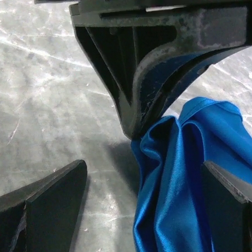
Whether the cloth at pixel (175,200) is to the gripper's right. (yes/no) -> yes
